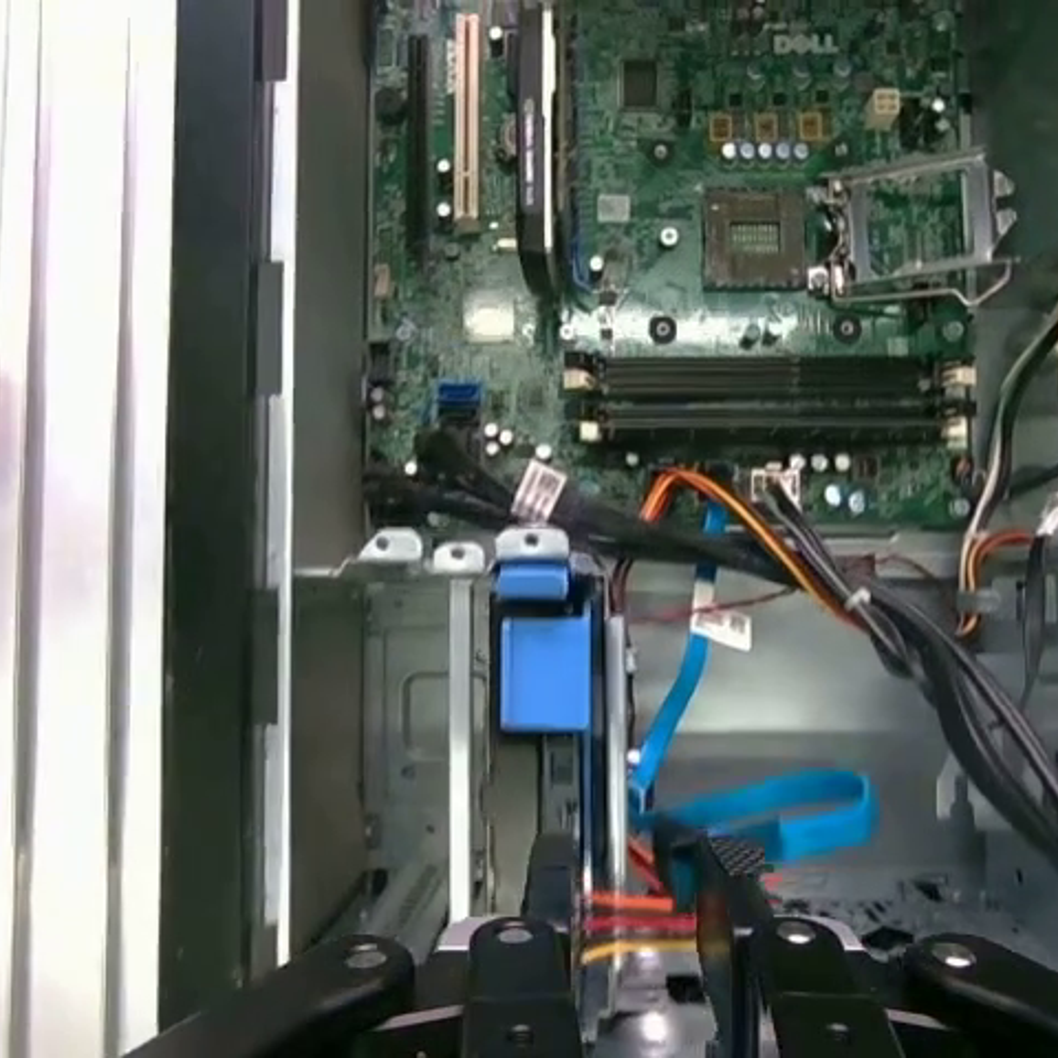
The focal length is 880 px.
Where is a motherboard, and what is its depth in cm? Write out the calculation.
Pixel: (673, 225)
Endpoints: (373, 249), (968, 266)
Span in the image = sqrt((968 - 373)**2 + (266 - 249)**2) = 595 px
True span ~ 23.5 cm
Depth = focal length * true span / span in the image = 880 * 23.5 / 595 = 34.8 cm
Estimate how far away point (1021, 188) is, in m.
0.324
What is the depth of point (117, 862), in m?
0.365
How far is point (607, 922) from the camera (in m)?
0.206
